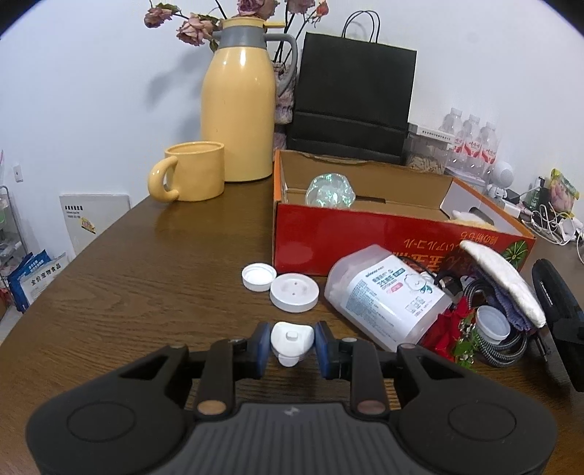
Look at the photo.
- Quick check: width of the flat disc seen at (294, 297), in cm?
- 3.9 cm
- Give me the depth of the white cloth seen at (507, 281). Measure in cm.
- 17.6 cm
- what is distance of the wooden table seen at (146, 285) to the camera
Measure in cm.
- 22.2 cm
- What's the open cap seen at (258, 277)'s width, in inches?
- 1.2 in
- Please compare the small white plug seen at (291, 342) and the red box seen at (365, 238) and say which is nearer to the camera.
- The small white plug
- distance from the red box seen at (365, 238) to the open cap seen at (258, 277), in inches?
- 3.9 in
